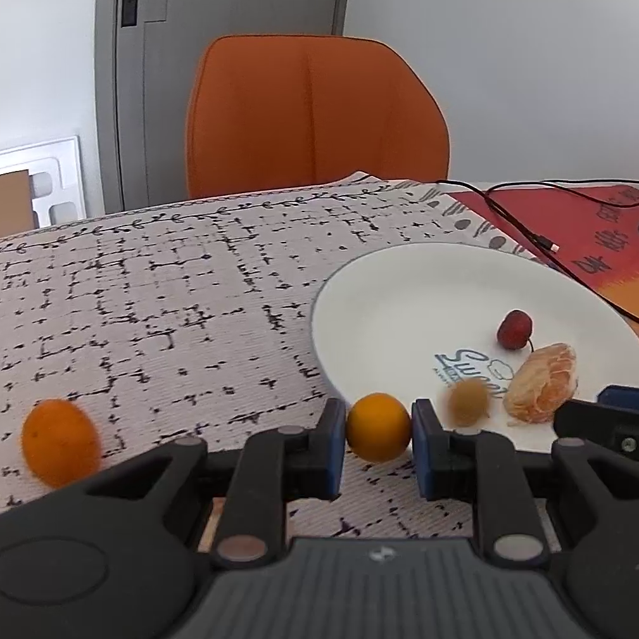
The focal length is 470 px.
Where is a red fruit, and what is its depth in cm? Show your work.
Location: (517, 325)
Edges: (506, 348), (524, 312)
Apparent size = sqrt((524 - 506)^2 + (348 - 312)^2) = 40 px
True size: about 2.6 cm
Distance from the camera = focal length * true size / apparent size = 470 * 2.6 / 40 = 30.6 cm
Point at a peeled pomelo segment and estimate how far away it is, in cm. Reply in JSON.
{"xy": [542, 385], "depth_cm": 24.8}
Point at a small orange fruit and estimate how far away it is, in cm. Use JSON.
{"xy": [60, 443], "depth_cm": 16.2}
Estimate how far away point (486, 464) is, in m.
0.09
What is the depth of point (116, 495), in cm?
7.2
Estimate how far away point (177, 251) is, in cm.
34.8
